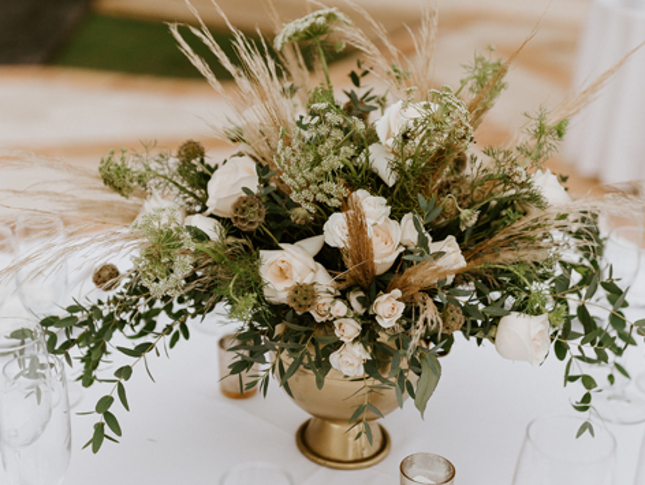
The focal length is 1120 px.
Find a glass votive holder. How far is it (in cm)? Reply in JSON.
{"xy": [232, 380], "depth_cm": 142.5}
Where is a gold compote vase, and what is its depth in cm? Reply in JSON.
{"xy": [338, 417], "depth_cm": 128.9}
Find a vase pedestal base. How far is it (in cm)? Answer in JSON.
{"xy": [342, 444], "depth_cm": 132.3}
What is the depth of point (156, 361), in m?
1.509
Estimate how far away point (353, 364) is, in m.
1.174
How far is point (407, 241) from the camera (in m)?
1.177
